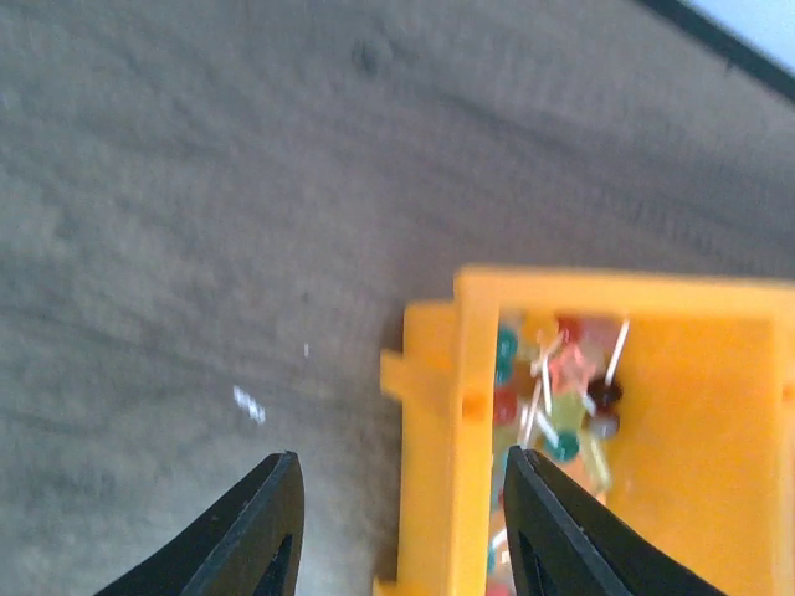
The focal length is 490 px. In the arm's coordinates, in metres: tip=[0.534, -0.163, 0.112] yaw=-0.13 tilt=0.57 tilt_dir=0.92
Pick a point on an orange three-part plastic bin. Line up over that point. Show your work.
Orange three-part plastic bin: at (702, 452)
Where the gripper would land: (328, 404)
Error right in the image: about 0.128 m
Error up in the image: about -0.018 m
Image right, in the arm's axes = (cos(yaw), sin(yaw)) = (cos(-0.13), sin(-0.13)) = (0.992, -0.130)
Image up, in the arm's axes = (-sin(yaw), cos(yaw)) = (0.130, 0.992)
Move = error right * image right + error up * image up = 0.128 * (0.992, -0.130) + (-0.018) * (0.130, 0.992) = (0.125, -0.034) m
New position = tip + move = (0.534, -0.163) + (0.125, -0.034) = (0.659, -0.197) m
Length of the move = sqrt(0.125^2 + (-0.034)^2) = 0.130 m
Lined up already (within 0.02 m)? 0.130 >= 0.02, so no
